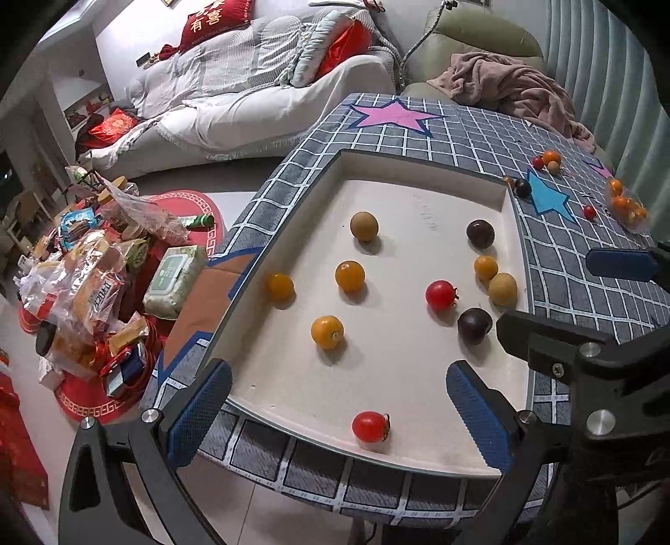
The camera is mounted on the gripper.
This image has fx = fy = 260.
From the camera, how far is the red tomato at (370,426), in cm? 13.3
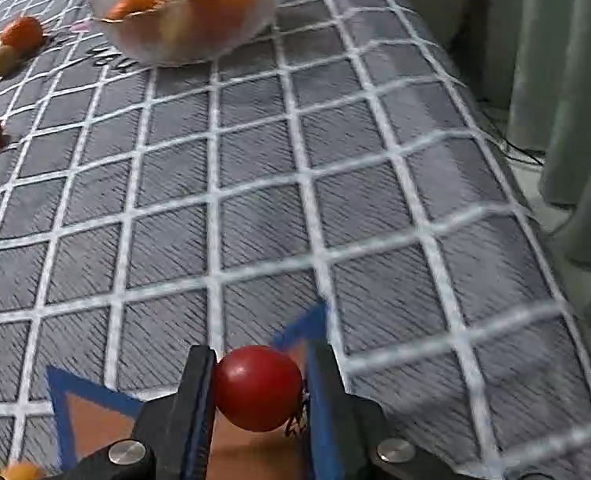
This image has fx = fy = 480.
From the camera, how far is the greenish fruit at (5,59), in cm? 32.6
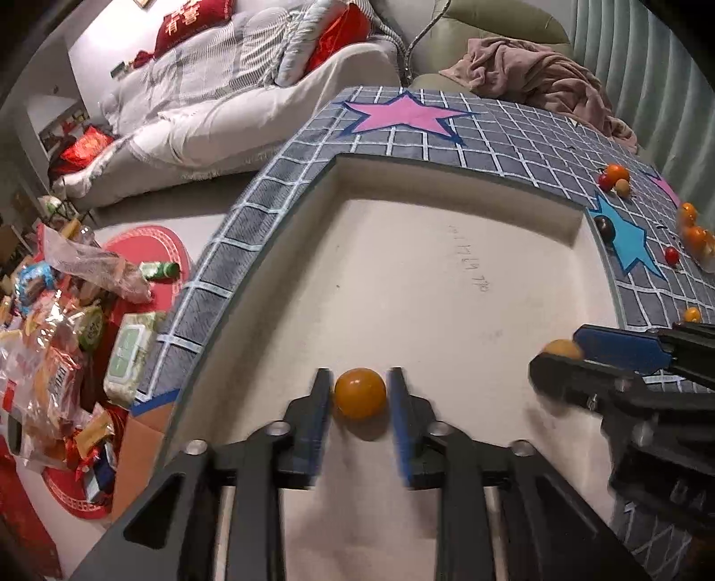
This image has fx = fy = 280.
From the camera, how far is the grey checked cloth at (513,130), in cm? 30.3
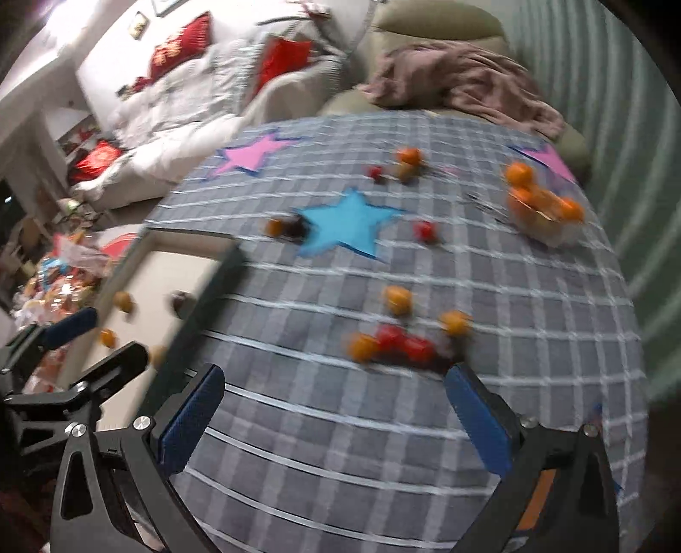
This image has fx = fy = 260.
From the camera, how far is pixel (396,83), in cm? 69.3
